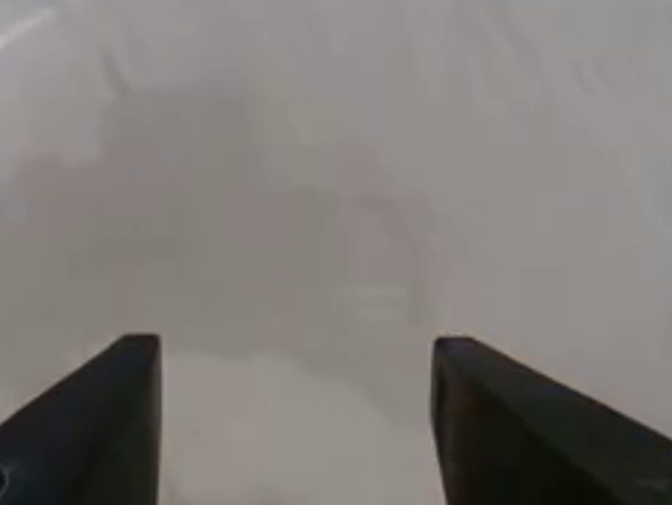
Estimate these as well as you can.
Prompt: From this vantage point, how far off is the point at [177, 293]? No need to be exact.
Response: 20 centimeters.

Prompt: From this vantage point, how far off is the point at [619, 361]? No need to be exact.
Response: 22 centimeters.

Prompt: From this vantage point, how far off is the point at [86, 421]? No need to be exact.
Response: 8 centimeters.

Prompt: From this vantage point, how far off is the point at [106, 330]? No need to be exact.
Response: 20 centimeters.

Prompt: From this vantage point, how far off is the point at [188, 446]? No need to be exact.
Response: 21 centimeters.

